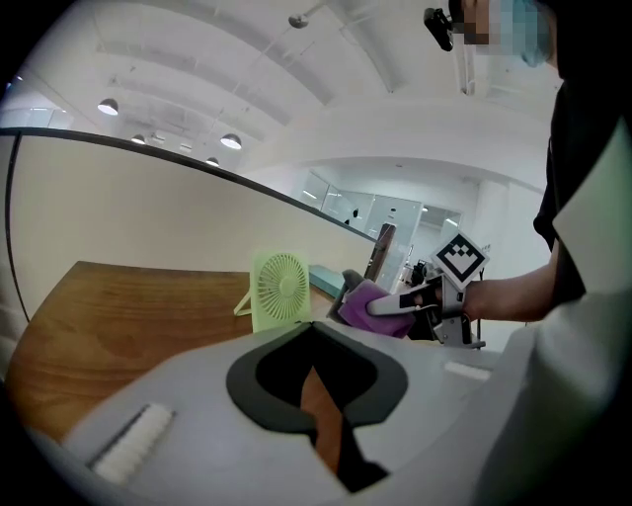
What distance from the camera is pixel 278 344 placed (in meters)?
0.072

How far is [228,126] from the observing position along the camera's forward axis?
320.3cm

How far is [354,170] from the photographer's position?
11.901 ft

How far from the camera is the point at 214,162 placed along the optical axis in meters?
3.914

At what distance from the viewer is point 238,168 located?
14.641 ft

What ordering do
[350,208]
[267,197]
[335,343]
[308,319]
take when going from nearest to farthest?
[335,343], [308,319], [267,197], [350,208]

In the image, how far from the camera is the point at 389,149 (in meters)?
1.730

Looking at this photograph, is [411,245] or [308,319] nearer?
[308,319]

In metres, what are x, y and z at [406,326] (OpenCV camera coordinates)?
(0.145, 0.117, 0.196)

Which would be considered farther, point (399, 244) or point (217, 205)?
point (399, 244)

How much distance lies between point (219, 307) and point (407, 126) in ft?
9.082

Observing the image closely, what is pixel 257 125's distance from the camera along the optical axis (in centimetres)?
327.7

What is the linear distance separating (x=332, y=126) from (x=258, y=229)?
314.0 cm

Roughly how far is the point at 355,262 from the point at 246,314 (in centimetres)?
86.3

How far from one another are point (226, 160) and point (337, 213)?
4.092 m

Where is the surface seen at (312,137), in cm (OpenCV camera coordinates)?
(-2.1, -241.5, 271.5)

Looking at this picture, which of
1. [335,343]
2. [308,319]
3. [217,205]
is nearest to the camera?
[335,343]

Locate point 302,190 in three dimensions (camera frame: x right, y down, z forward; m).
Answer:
(-0.286, -1.614, 3.749)

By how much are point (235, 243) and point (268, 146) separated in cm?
468.1

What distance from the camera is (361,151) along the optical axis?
200.6 centimetres

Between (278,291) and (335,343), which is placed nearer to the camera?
(335,343)

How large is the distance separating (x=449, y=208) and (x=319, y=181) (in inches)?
133.22

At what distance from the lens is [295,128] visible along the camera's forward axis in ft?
10.145
